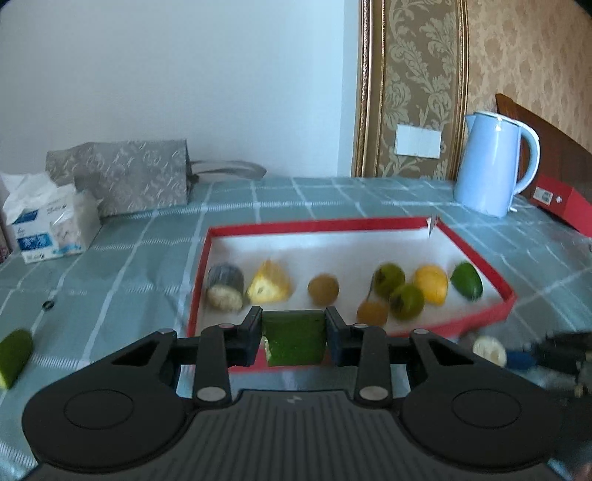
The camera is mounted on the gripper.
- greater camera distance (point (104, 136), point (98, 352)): point (104, 136)
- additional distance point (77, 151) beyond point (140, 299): 4 inches
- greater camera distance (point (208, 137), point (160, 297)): point (208, 137)
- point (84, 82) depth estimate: 20 inches
